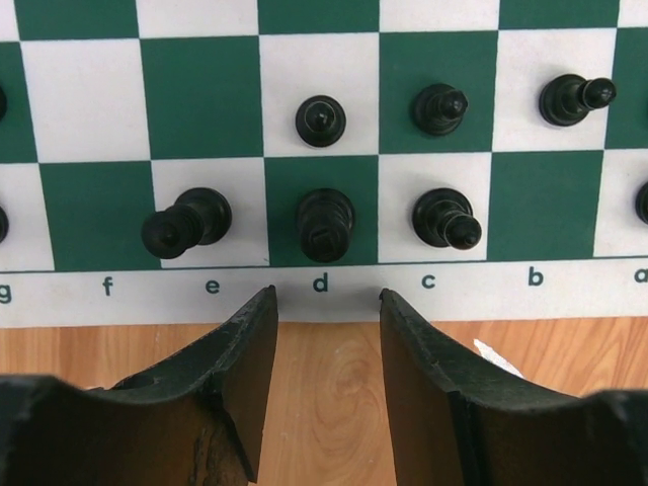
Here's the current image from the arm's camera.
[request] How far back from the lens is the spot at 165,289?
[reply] 15.3 cm
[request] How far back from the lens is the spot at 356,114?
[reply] 14.0 cm
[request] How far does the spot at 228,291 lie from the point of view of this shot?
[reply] 15.3 cm
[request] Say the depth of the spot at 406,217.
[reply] 14.6 cm
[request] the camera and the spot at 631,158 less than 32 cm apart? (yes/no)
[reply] yes
